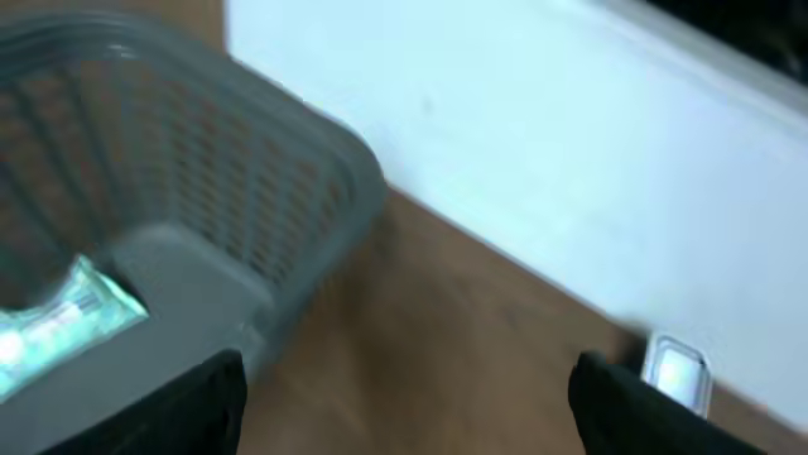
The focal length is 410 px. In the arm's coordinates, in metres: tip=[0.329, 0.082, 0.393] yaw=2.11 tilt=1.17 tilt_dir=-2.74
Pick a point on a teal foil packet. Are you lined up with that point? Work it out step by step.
Teal foil packet: pixel (57, 321)
Where the gripper would land, going straight down: below the image
Gap right in the image ≈ -0.235 m
Gap up in the image ≈ 0.139 m
Image right, in the arm's axes = (cos(yaw), sin(yaw)) = (cos(2.11), sin(2.11)) = (-0.513, 0.858)
Image up, in the arm's axes = (-sin(yaw), cos(yaw)) = (-0.858, -0.513)
Move = gap right * image right + gap up * image up = -0.235 * (-0.513, 0.858) + 0.139 * (-0.858, -0.513) = (0.001, -0.273) m
Goal = tip + move = (0.329, 0.082) + (0.001, -0.273) = (0.330, -0.191) m
Distance to move = sqrt(0.001^2 + (-0.273)^2) = 0.273 m
Lined up (within 0.02 m)? 0.273 >= 0.02, so no
